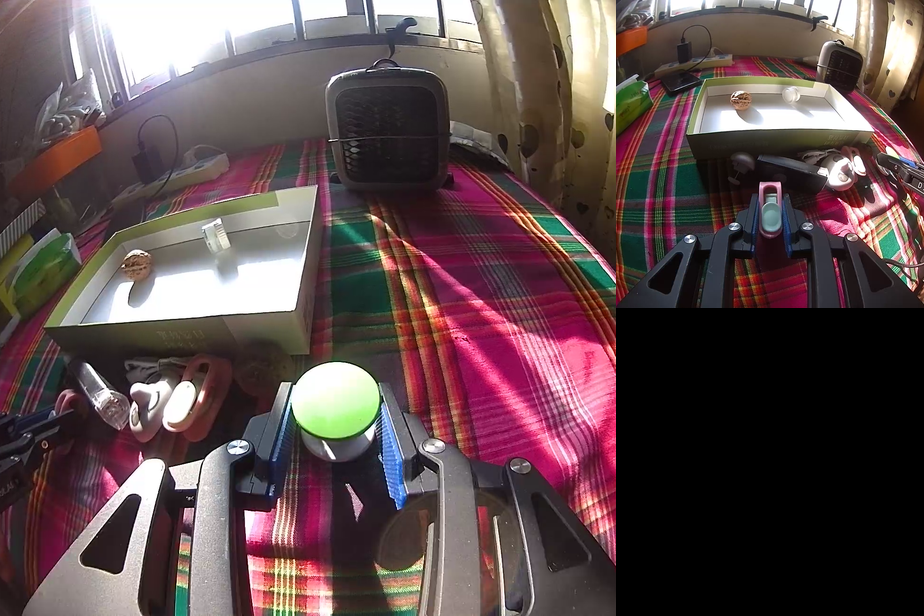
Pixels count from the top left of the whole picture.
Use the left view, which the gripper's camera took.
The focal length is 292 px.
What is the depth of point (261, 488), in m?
0.067
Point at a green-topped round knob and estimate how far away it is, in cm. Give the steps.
Location: (335, 400)
Opposite edges: (295, 422), (381, 401)
Apparent span = √((381 - 295)² + (422 - 401)²) = 89 px
Physical span ≈ 3.2 cm
Depth = focal length × physical span / apparent span = 292 × 3.2 / 89 = 10.5 cm
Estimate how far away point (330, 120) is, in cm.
23.6
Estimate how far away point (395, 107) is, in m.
0.209
